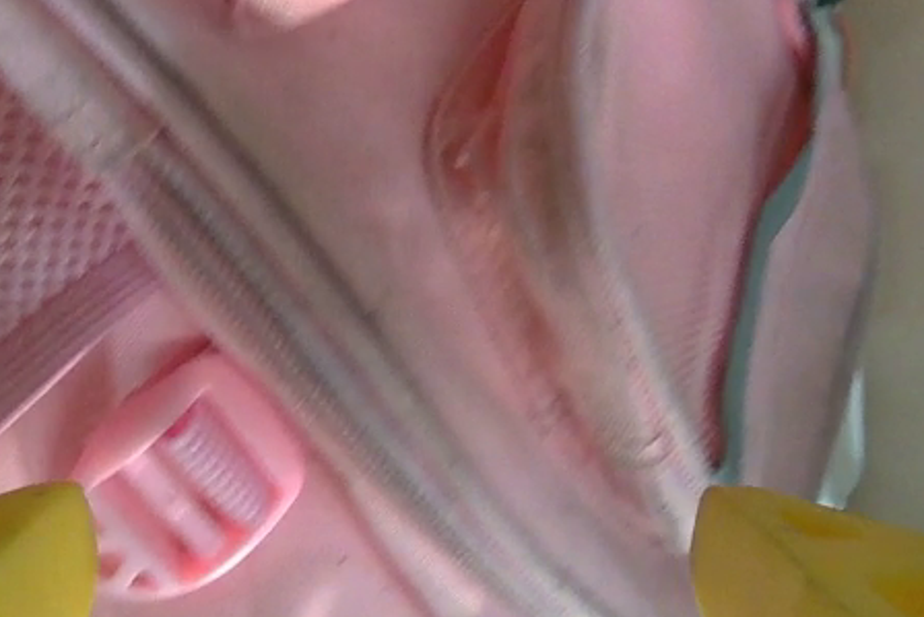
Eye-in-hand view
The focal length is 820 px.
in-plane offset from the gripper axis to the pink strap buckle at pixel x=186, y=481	left: 33 millimetres and down: 25 millimetres
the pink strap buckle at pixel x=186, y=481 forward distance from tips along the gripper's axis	33 millimetres
